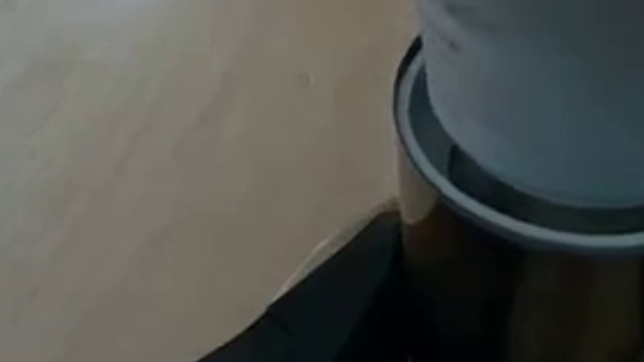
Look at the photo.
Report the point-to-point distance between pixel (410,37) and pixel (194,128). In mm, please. approximately 67mm
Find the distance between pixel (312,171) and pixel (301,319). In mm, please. approximately 107mm
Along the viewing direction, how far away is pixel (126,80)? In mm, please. approximately 214mm
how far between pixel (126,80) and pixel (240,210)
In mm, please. approximately 61mm
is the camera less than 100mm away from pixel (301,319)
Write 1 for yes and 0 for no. 1
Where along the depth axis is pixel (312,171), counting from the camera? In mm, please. approximately 182mm
